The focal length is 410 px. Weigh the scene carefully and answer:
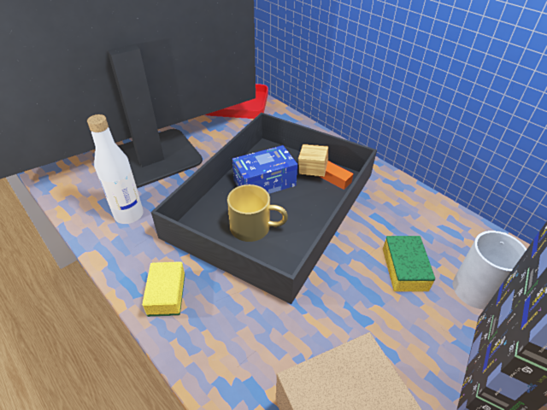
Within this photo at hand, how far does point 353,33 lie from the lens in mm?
1115

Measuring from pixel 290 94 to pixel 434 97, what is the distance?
55.0cm

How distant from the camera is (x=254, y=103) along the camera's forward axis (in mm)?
1170

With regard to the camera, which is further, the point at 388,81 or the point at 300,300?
the point at 388,81

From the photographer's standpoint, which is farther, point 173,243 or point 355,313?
point 173,243

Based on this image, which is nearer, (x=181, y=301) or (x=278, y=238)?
(x=181, y=301)

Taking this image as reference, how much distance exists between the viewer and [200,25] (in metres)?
0.847

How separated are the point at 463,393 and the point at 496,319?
4.60 inches

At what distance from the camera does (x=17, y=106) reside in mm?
749

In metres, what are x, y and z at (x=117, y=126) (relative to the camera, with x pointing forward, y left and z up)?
(0.882, 0.339, 0.170)

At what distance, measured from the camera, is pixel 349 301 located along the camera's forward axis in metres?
0.711

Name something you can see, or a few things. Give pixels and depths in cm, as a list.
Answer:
- mug [254, 221]: 76.4 cm
- box [266, 169]: 86.1 cm
- sponge [164, 289]: 67.9 cm
- bottle [114, 173]: 74.5 cm

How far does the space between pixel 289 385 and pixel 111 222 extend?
0.516 metres

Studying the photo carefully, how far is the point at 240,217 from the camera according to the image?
0.756m

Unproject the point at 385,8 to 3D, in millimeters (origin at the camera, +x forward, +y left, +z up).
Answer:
(1008, -279, 487)

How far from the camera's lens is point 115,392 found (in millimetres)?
1324

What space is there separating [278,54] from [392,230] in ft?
2.688

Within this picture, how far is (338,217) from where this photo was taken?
31.08 inches
